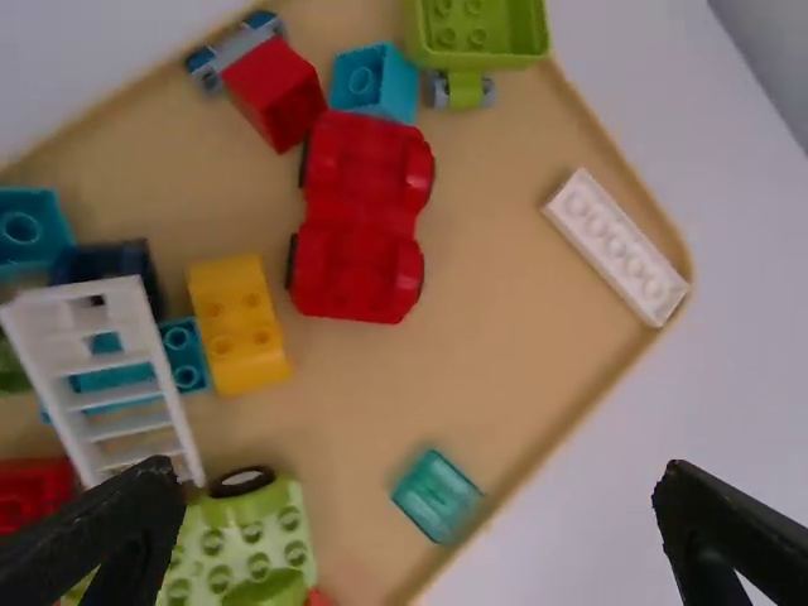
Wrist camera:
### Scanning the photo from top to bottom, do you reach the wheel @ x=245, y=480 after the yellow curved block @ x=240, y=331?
Yes

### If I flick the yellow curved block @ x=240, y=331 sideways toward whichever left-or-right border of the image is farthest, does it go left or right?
Right

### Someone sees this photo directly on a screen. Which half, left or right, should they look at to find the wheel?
Left

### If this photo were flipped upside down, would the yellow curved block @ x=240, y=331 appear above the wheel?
No

